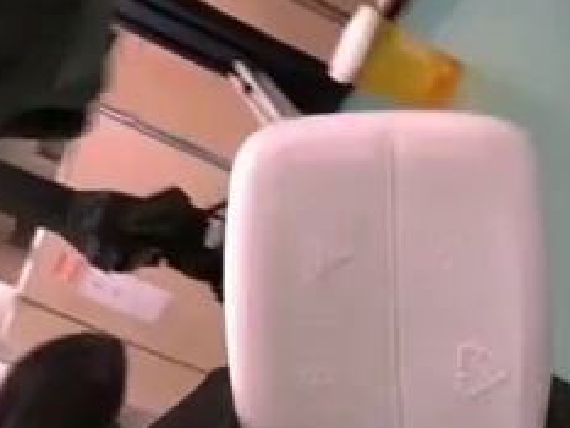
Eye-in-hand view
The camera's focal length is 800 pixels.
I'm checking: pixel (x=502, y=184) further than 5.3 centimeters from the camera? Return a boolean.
true
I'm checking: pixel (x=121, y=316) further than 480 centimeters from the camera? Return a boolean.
false
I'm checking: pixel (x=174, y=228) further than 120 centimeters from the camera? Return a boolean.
false
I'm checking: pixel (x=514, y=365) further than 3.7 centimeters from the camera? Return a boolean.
true
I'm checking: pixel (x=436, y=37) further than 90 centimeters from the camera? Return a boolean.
false
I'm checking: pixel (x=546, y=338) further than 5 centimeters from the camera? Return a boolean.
true
